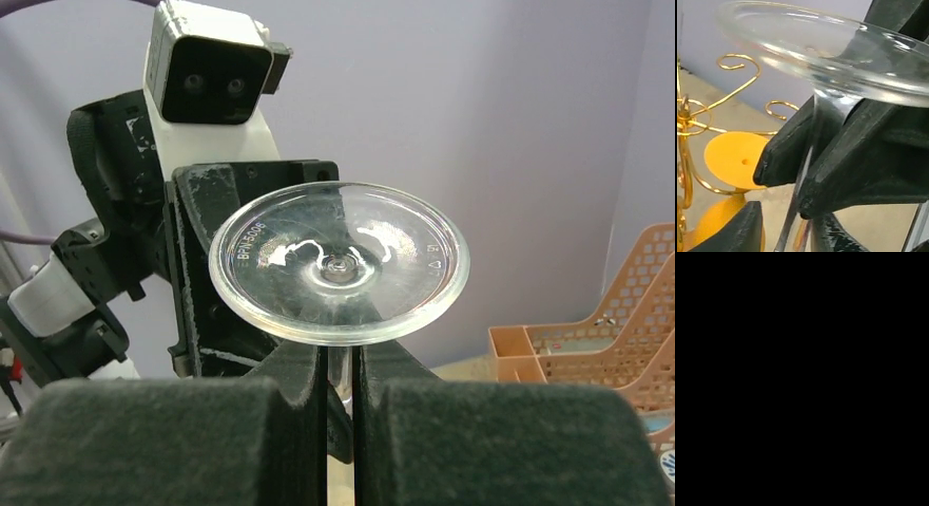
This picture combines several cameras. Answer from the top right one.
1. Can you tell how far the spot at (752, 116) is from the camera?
Around 94.2 centimeters.
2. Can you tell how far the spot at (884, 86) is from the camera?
Around 8.3 centimeters.
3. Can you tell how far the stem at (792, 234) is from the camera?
Around 12.3 centimeters.
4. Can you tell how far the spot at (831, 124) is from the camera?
Around 10.9 centimeters.
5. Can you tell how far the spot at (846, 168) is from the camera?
Around 10.6 centimeters.
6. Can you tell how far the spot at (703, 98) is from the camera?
Around 94.7 centimeters.
